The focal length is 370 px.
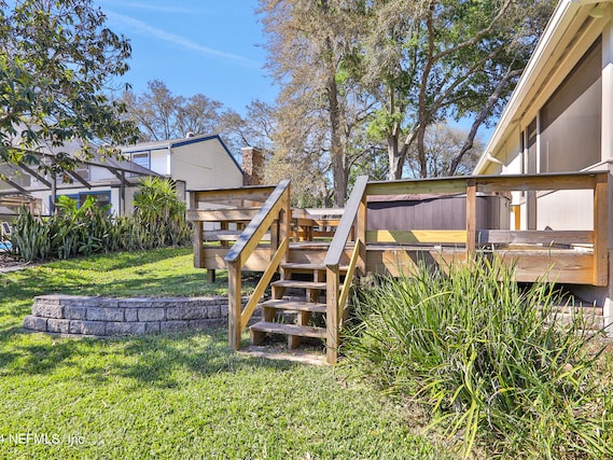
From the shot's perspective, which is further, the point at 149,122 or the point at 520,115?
the point at 149,122

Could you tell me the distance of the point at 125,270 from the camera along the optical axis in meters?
7.14

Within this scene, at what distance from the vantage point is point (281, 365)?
3.08 m

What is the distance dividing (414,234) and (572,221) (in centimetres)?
206

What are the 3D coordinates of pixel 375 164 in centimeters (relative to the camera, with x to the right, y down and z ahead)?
(439, -417, 2328)

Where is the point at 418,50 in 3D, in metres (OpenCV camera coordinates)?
(4.25, -6.82, 13.88)

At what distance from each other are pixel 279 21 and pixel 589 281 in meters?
13.5

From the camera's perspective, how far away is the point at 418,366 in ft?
7.89

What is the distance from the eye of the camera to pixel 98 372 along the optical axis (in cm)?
304

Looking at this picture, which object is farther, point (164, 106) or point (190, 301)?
point (164, 106)

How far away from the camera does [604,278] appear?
3315 mm

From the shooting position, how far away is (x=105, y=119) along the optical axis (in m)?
6.47

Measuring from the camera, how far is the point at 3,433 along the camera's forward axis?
2236mm

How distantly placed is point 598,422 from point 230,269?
2.77 metres

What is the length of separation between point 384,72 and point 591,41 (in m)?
9.17

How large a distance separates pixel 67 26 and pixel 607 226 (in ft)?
29.0

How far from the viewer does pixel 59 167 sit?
7.03 m

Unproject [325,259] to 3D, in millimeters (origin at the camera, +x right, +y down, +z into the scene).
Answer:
(172, 256, 3227)

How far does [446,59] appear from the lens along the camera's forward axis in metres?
14.6

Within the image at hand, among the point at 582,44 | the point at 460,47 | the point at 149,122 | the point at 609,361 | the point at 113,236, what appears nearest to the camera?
the point at 609,361

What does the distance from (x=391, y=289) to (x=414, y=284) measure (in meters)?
0.27

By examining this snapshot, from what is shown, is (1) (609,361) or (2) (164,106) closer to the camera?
(1) (609,361)

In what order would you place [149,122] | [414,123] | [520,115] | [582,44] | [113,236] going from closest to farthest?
1. [582,44]
2. [520,115]
3. [113,236]
4. [414,123]
5. [149,122]
